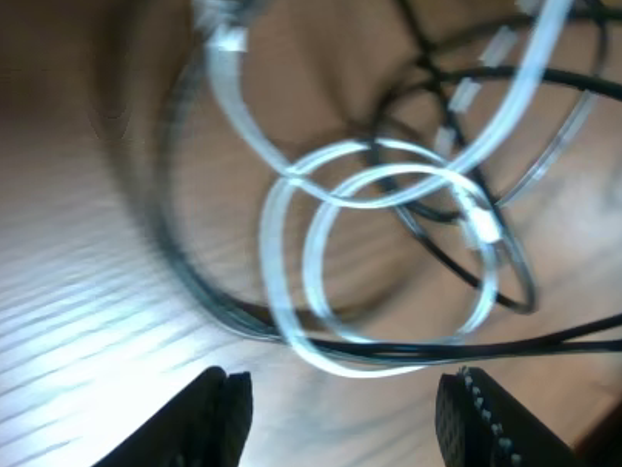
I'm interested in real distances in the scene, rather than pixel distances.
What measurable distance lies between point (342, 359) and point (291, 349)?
0.028m

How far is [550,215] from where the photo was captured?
0.280 metres

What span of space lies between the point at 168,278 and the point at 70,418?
0.056 meters

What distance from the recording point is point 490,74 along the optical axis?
239 mm

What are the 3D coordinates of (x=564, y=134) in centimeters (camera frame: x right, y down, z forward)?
(14.5, -5.6, 27.4)

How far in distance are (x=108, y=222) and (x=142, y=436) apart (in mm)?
114

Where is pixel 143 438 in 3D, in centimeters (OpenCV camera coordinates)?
(-2.2, 2.7, 6.9)

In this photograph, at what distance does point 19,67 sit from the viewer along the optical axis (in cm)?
15.0

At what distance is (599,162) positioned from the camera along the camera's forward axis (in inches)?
11.59

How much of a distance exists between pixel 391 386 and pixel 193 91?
163 mm

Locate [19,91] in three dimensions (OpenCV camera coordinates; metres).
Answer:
(-0.085, -0.042, 0.151)

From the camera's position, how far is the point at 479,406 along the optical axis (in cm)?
7.8

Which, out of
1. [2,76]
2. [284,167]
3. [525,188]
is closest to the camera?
[2,76]

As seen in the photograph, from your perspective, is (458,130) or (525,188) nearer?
(458,130)

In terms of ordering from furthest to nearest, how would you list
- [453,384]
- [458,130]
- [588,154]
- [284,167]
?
[588,154], [458,130], [284,167], [453,384]

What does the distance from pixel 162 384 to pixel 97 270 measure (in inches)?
1.95

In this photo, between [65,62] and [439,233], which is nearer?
[65,62]

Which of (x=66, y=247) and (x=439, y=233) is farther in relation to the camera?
(x=439, y=233)

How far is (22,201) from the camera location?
0.157m

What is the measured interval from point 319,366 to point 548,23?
21.0 centimetres

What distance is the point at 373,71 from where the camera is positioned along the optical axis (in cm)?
20.7

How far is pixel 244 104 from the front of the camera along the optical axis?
7.22 inches

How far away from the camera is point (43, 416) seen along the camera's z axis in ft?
0.564
